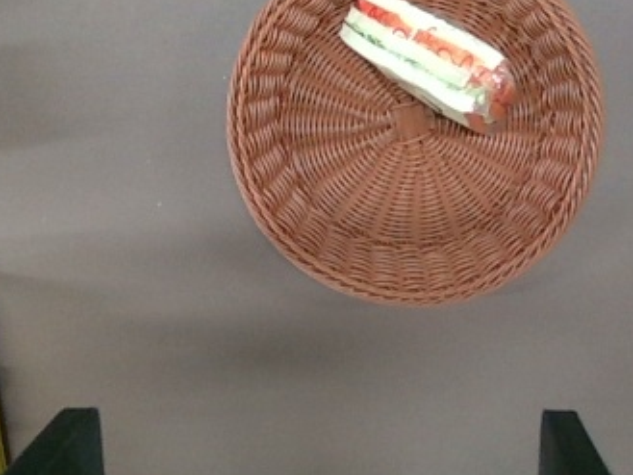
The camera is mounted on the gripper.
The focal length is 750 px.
Distance of the sandwich near 430,58 from the lens? Answer in a sentence.
=> I'd say 20.1 inches.
If you stretched a string from the sandwich near 430,58 straight to the basket near 322,175, how long would it be? Answer in a sentence.
=> It's about 6.3 inches.
How far off is the basket near 322,175 from whoever took this picture? Answer in a sentence.
=> It's roughly 24.9 inches from the lens.
